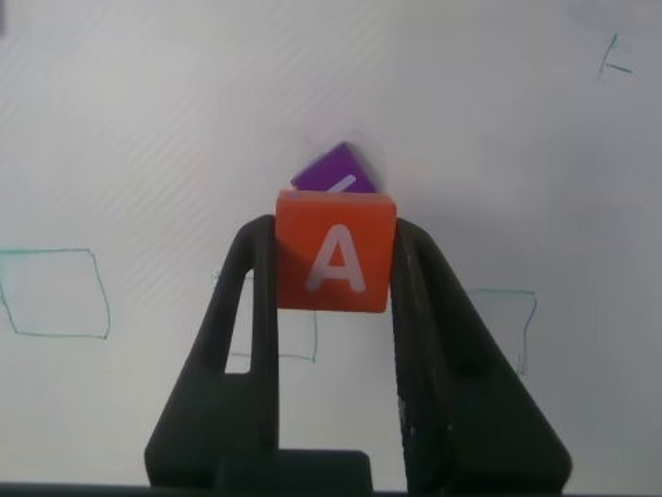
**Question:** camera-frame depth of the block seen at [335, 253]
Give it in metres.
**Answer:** 0.116 meters.

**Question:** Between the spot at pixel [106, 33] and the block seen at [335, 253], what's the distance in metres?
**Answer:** 0.163 meters.

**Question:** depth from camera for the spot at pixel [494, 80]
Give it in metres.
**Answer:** 0.205 meters.

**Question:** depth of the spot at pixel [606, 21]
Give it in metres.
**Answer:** 0.200 meters.

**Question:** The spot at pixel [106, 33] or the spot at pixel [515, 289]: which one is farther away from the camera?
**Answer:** The spot at pixel [515, 289].

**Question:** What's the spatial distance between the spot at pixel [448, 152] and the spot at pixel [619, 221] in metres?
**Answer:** 0.089 meters.

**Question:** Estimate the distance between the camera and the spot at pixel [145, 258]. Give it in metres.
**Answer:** 0.224 meters.

